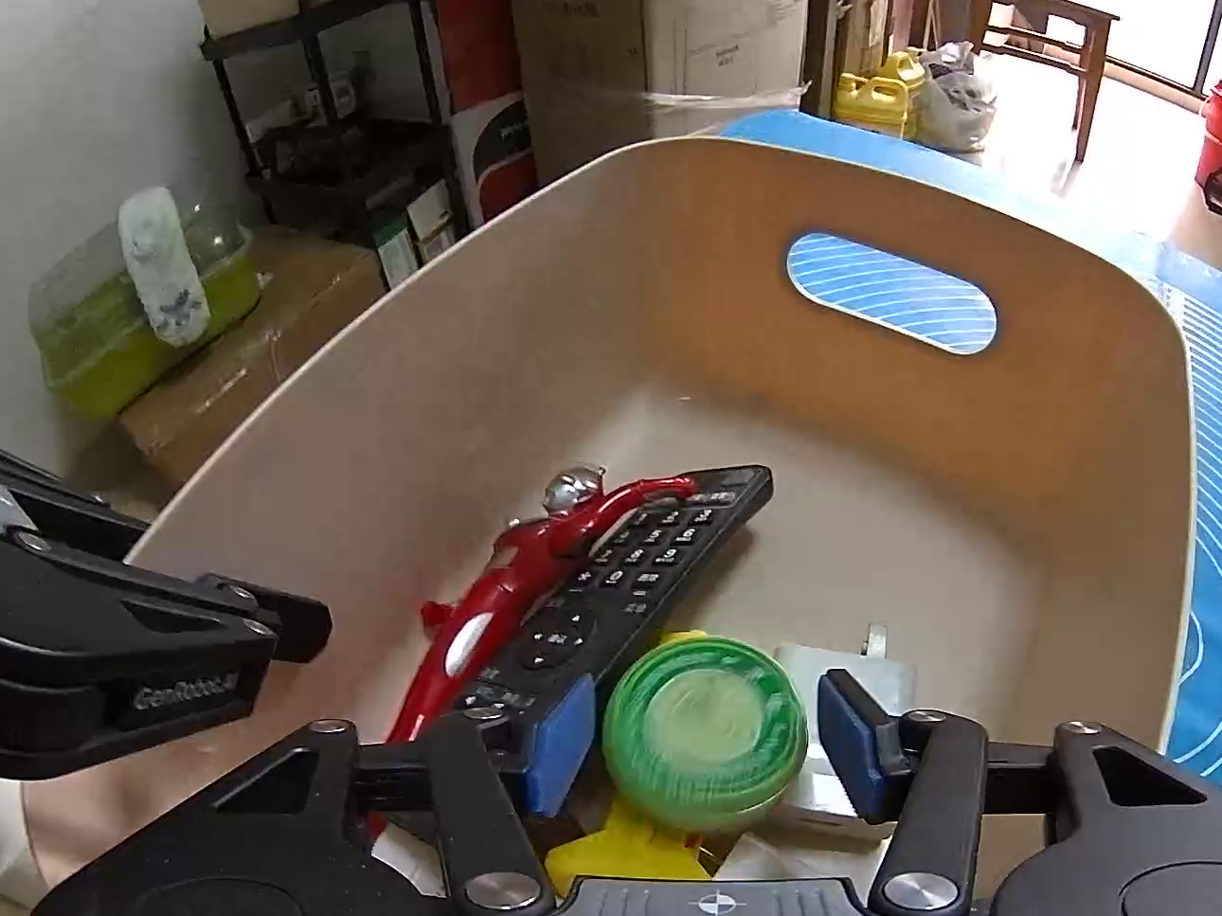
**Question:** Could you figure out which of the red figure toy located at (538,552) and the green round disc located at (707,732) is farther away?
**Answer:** red figure toy

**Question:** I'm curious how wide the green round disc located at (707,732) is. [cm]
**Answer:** 4.6

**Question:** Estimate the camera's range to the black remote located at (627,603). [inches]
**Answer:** 7.9

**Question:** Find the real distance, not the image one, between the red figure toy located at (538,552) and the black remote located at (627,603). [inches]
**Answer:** 1.5

